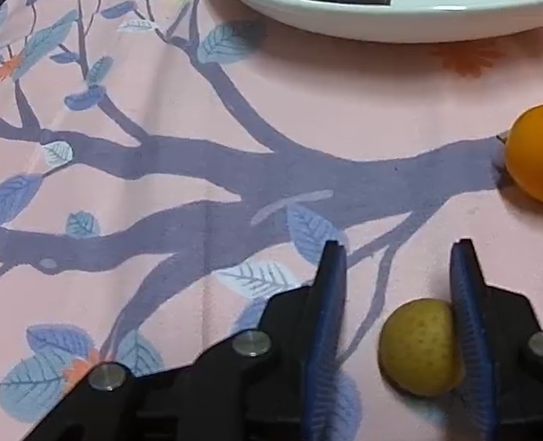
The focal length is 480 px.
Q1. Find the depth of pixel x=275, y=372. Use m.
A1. 0.083 m

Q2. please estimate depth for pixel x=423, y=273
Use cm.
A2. 14.2 cm

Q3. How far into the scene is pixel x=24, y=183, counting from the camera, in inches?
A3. 8.2 in

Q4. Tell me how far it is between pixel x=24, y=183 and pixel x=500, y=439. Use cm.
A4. 21.4 cm

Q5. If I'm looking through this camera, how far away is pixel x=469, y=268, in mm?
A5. 104 mm

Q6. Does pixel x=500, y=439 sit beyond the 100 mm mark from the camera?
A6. nope

